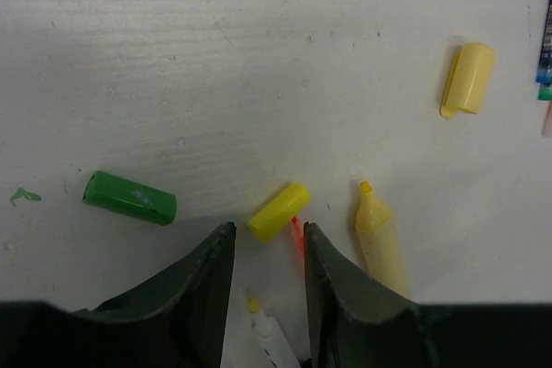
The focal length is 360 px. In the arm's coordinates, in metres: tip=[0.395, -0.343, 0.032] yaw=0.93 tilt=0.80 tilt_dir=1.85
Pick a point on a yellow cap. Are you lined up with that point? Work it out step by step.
Yellow cap: at (268, 221)
Where the gripper would land if it went straight down: (260, 219)
Gap right in the image ≈ 0.003 m
Gap up in the image ≈ -0.001 m
Image right, in the arm's axes = (cos(yaw), sin(yaw)) = (cos(0.93), sin(0.93)) = (0.598, 0.802)
Image up, in the arm's axes = (-sin(yaw), cos(yaw)) = (-0.802, 0.598)
Move = gap right × image right + gap up × image up = 0.003 × (0.598, 0.802) + (-0.001) × (-0.802, 0.598) = (0.003, 0.002) m
New position = tip + move = (0.395, -0.343) + (0.003, 0.002) = (0.398, -0.341) m
Distance to move = √(0.003² + 0.002²) = 0.004 m
Lined up (within 0.02 m)? 0.004 < 0.02, so yes
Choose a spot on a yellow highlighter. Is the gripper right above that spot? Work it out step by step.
Yellow highlighter: at (374, 218)
Where the gripper would land if it went straight down: (260, 219)
Gap right in the image ≈ 0.070 m
Gap up in the image ≈ -0.014 m
Image right, in the arm's axes = (cos(yaw), sin(yaw)) = (cos(0.93), sin(0.93)) = (0.598, 0.802)
Image up, in the arm's axes = (-sin(yaw), cos(yaw)) = (-0.802, 0.598)
Move = gap right × image right + gap up × image up = 0.070 × (0.598, 0.802) + (-0.014) × (-0.802, 0.598) = (0.053, 0.048) m
New position = tip + move = (0.395, -0.343) + (0.053, 0.048) = (0.448, -0.295) m
Distance to move = √(0.053² + 0.048²) = 0.072 m
Lined up (within 0.02 m)? 0.072 ≥ 0.02, so no
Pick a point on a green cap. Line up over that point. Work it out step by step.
Green cap: at (107, 191)
Where the gripper would land if it went straight down: (260, 219)
Gap right in the image ≈ -0.058 m
Gap up in the image ≈ 0.021 m
Image right, in the arm's axes = (cos(yaw), sin(yaw)) = (cos(0.93), sin(0.93)) = (0.598, 0.802)
Image up, in the arm's axes = (-sin(yaw), cos(yaw)) = (-0.802, 0.598)
Move = gap right × image right + gap up × image up = -0.058 × (0.598, 0.802) + 0.021 × (-0.802, 0.598) = (-0.052, -0.034) m
New position = tip + move = (0.395, -0.343) + (-0.052, -0.034) = (0.343, -0.377) m
Distance to move = √((-0.052)² + (-0.034)²) = 0.062 m
Lined up before the move (within 0.02 m)? 0.062 ≥ 0.02, so no
